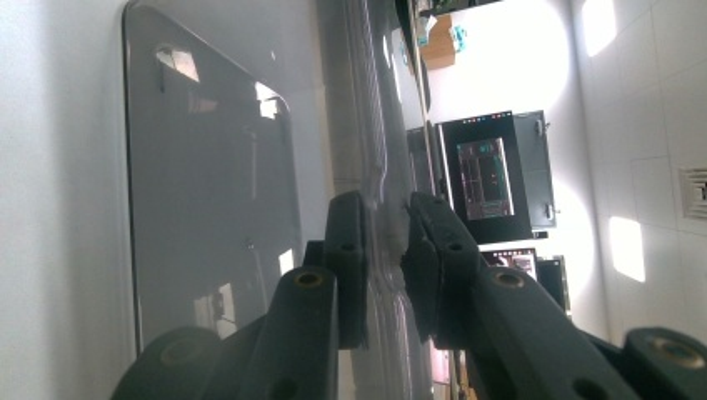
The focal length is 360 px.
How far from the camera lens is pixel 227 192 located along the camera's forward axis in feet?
0.666

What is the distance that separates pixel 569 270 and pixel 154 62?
4.369 metres

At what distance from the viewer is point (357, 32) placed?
9.6 centimetres

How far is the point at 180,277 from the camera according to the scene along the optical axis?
0.160m

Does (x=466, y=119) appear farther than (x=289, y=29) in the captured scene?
Yes

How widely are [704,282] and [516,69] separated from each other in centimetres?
245.4

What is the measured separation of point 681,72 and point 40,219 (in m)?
3.489

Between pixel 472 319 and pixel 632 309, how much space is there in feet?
13.857

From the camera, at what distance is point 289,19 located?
32.3 centimetres

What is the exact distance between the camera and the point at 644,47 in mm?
2818

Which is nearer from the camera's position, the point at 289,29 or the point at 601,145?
the point at 289,29

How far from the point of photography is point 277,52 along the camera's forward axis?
291mm

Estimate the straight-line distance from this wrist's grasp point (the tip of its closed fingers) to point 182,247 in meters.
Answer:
0.101

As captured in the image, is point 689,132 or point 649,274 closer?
point 689,132

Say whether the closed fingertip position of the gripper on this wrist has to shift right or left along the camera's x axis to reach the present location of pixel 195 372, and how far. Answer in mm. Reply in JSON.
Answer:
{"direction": "left", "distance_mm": 31}

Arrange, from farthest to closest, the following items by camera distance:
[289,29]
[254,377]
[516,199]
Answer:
[516,199]
[289,29]
[254,377]

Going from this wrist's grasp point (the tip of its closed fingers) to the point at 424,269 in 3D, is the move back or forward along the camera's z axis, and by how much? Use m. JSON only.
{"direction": "back", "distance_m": 0.031}

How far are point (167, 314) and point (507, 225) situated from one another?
1.683 meters

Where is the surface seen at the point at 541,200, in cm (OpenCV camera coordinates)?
(193.8, 1.6, 371.5)

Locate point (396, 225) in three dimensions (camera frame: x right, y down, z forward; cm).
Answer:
(1.2, 0.7, 9.7)

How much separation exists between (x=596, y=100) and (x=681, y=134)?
1.066 metres

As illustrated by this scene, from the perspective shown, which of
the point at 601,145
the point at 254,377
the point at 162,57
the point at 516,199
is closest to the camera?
the point at 254,377

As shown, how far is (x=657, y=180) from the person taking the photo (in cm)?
282.3

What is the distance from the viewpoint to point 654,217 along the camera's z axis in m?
2.906

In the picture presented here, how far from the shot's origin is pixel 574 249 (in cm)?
374.3

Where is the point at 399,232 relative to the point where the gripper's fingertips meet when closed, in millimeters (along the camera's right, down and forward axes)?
(4, 2, -15)

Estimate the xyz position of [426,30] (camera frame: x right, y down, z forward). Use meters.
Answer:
(0.341, -0.785, 1.680)
